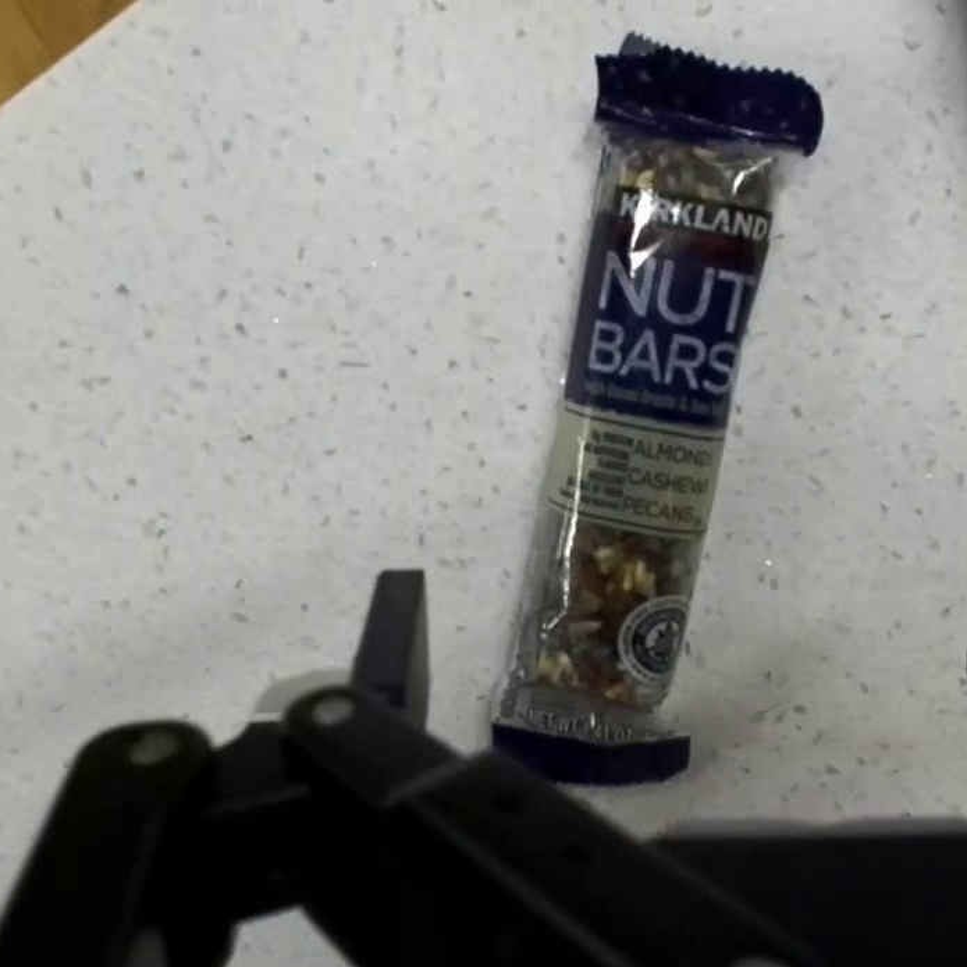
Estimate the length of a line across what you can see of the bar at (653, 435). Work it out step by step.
True span ≈ 15.8 cm
Edge pixels: (598, 783), (714, 62)
Apparent span = sqrt((714 - 598)^2 + (783 - 62)^2) = 730 px
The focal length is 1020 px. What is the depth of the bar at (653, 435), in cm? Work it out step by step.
Depth = focal length * true span / apparent span = 1020 * 15.8 / 730 = 22.1 cm
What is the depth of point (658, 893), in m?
0.077
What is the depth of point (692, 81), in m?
0.200
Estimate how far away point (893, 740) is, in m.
0.237
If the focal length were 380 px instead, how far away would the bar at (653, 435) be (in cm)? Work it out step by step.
Depth = focal length * true span / apparent span = 380 * 15.8 / 730 = 8.2 cm
